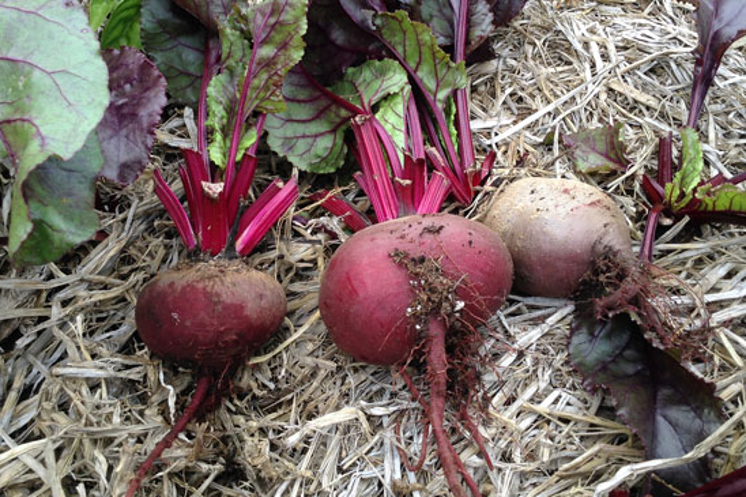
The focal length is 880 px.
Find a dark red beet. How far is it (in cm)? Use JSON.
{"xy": [210, 313], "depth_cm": 41.4}
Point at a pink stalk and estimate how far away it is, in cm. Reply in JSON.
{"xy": [375, 168], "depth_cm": 47.1}
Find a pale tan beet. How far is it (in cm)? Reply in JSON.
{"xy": [557, 232], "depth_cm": 43.6}
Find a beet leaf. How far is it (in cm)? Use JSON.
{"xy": [229, 112], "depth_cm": 46.0}
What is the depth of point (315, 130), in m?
0.49
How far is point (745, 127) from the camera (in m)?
0.50
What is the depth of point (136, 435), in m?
0.42
